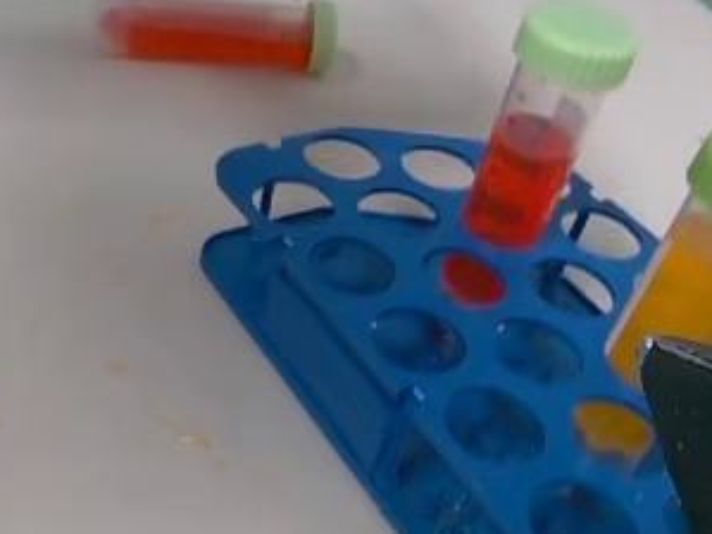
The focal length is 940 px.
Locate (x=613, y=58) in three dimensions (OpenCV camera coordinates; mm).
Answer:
(73, -60, 287)

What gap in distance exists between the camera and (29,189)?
1.170 ft

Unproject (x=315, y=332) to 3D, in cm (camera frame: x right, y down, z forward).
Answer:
(-1.3, 2.0, 29.1)

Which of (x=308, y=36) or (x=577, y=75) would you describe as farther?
(x=308, y=36)

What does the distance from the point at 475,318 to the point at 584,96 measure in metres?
0.07

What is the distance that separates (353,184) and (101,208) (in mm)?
100

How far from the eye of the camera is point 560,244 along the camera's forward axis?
1.092 ft

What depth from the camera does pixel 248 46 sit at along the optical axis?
17.57 inches

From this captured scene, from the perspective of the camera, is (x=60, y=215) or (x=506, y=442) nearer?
(x=506, y=442)

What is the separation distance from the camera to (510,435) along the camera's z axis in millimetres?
268

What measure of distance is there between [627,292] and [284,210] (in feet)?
0.41

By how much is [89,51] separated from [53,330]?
7.37 inches

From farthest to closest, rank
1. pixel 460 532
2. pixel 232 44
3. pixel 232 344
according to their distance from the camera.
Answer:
pixel 232 44 > pixel 232 344 > pixel 460 532

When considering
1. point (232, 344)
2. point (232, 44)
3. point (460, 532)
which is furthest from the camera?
point (232, 44)

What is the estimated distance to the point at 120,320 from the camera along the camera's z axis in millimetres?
315

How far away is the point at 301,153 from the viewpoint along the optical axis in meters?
0.34

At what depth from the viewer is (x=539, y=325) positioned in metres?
0.30

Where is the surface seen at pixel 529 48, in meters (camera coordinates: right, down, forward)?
(0.050, -0.064, 0.290)

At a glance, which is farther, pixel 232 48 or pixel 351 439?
pixel 232 48

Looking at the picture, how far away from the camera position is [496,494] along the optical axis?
9.44 inches

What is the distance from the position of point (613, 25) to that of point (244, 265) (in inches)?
5.60

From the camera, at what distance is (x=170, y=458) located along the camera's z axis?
0.28 m

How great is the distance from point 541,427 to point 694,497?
170 mm
